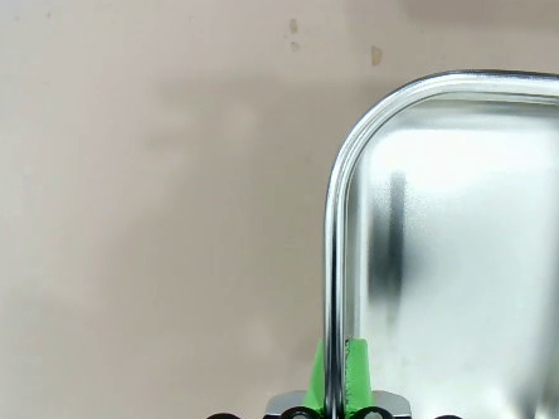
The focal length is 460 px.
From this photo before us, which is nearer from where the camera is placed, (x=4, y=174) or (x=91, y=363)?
(x=4, y=174)

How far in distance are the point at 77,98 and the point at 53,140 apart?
0.04 metres

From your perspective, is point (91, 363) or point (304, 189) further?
point (91, 363)

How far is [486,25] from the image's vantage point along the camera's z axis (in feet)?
0.91

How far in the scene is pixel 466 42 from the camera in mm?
281

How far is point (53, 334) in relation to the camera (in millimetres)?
343

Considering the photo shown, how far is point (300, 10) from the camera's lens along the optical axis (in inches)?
11.30

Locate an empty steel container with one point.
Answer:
(514, 298)

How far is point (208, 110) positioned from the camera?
303mm

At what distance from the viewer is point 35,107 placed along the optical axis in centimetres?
31.1

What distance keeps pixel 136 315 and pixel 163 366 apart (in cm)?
4.7

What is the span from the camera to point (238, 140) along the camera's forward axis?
0.30 metres

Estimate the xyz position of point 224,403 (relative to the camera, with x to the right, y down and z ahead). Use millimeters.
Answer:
(-46, 154, 342)

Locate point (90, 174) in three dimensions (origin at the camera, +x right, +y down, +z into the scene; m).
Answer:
(-0.139, -0.027, 0.317)

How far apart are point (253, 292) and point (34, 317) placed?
193mm

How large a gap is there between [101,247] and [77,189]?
0.05 metres

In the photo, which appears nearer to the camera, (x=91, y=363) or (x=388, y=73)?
(x=388, y=73)

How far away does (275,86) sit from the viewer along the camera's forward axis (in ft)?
0.97
